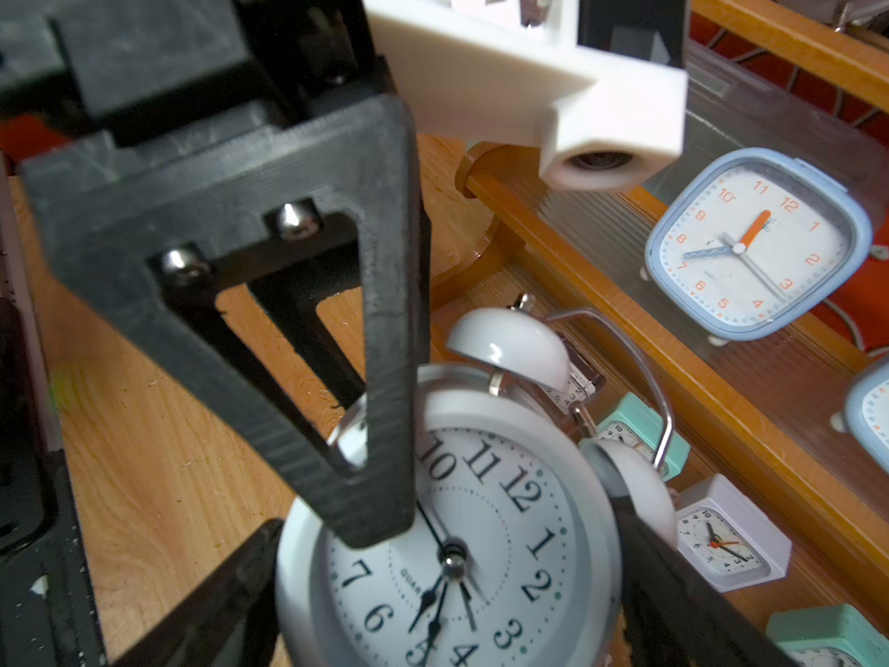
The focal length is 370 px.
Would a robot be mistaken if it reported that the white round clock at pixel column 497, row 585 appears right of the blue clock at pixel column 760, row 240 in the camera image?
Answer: yes
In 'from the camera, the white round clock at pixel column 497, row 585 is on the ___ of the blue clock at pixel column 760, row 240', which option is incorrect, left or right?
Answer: right
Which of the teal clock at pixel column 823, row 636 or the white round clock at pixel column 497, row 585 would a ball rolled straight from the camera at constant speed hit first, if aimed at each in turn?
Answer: the white round clock
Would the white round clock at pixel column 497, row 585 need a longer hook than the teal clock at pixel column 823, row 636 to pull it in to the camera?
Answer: no
